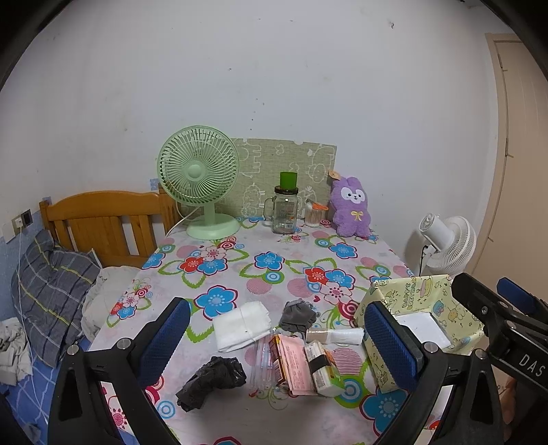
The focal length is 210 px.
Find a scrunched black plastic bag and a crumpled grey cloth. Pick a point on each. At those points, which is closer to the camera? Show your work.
Scrunched black plastic bag: at (212, 381), depth ≈ 20.5 cm
Crumpled grey cloth: at (297, 315), depth ≈ 31.6 cm
Depths: 20.5 < 31.6
Closer to the camera: scrunched black plastic bag
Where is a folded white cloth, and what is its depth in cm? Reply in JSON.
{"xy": [241, 325], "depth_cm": 29.7}
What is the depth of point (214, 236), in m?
0.605
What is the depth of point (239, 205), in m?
0.756
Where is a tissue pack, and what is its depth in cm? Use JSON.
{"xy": [320, 371], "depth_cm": 21.3}
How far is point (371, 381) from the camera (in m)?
0.235
